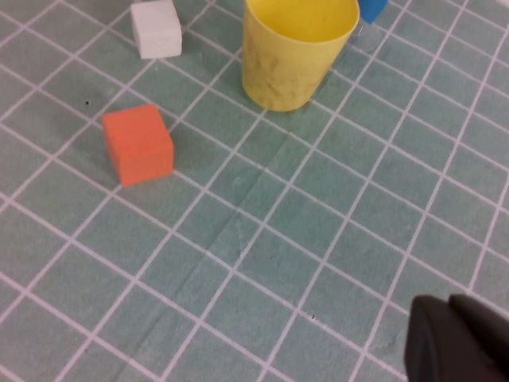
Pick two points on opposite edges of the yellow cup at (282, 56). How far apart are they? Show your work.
Real size ≈ 6.8 cm
Edges: (242, 56), (337, 56)
Size in the image = 337 - 242 = 95 px
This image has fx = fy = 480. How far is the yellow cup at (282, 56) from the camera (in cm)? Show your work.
Depth = focal length * real size / size in the image = 480 * 6.8 / 95 = 34.4 cm
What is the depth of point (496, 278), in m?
0.355
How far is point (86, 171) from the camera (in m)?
0.333
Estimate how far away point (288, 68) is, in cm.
33.4
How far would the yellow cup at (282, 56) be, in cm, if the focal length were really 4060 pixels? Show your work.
Depth = focal length * real size / size in the image = 4060 * 6.8 / 95 = 290.6 cm
